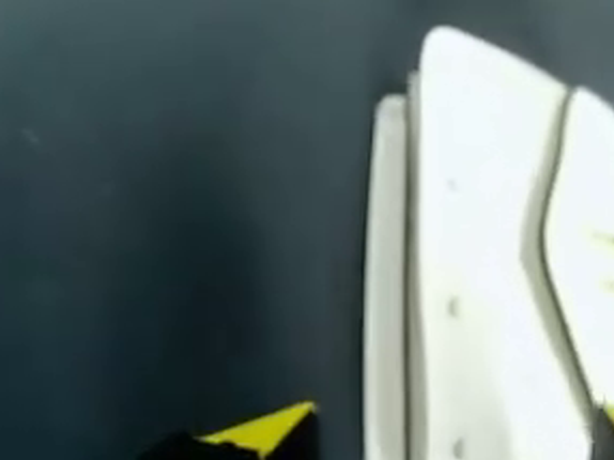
Please verify whether the lens is less than 10 centimetres from the surface at (125, 16). no
Please report the distance between the lens and the surface at (172, 108). about 21.9 centimetres
what is distance of the surface at (204, 86) to the camera about 22.6 centimetres
Checking: how far is the surface at (319, 257) from my camera right now? about 20.2 centimetres
Depth to the surface at (336, 349), please. about 18.8 centimetres
Depth reading at the surface at (510, 339)? about 14.0 centimetres
